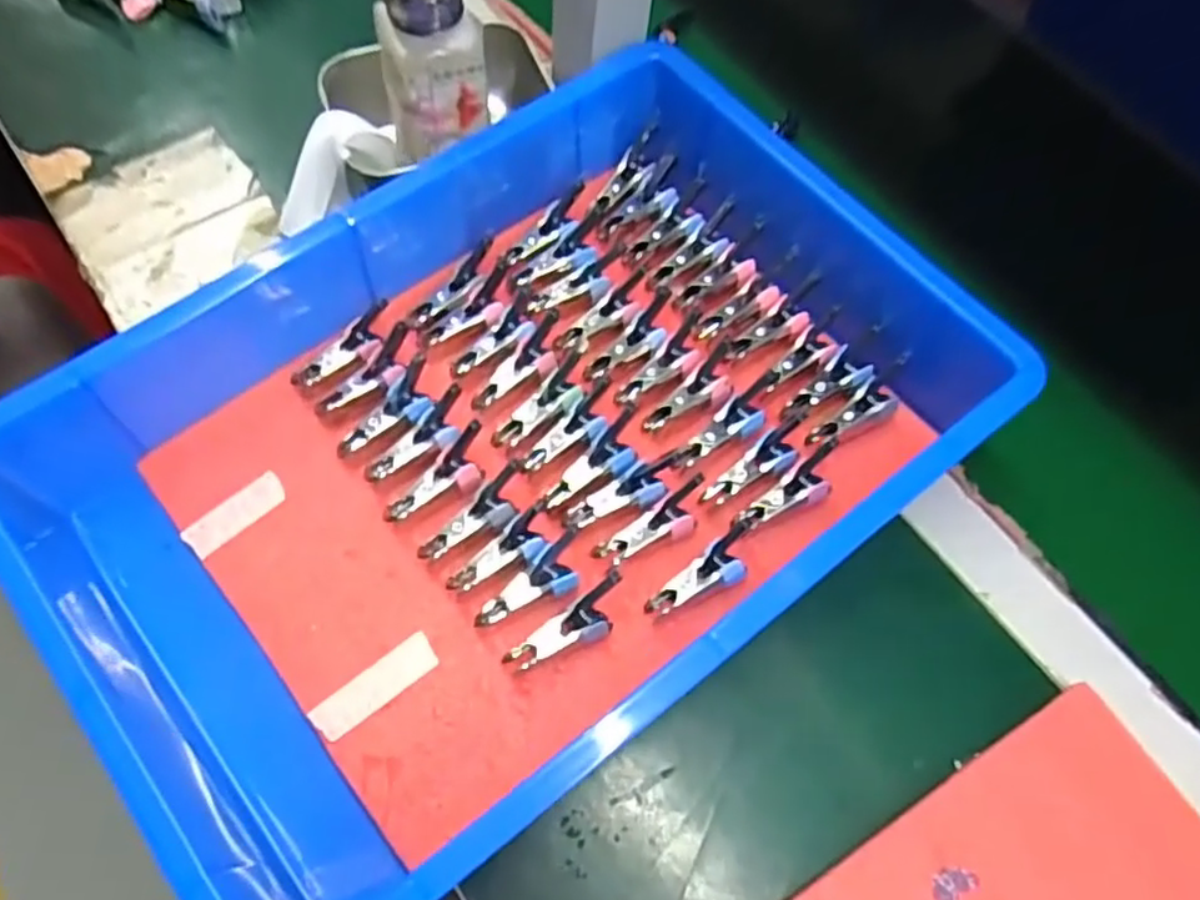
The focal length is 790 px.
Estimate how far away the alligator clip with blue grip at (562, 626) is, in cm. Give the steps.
Endpoints: (504, 664), (620, 571)
Physical size ≈ 7.2 cm
Size in the image = sqrt((620 - 504)^2 + (664 - 571)^2) = 149 px
Depth = focal length * physical size / size in the image = 790 * 7.2 / 149 = 38.2 cm
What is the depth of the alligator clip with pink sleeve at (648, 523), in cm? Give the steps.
Endpoints: (593, 556), (703, 476)
Physical size ≈ 6.9 cm
Size in the image = sqrt((703 - 593)^2 + (556 - 476)^2) = 136 px
Depth = focal length * physical size / size in the image = 790 * 6.9 / 136 = 40.1 cm
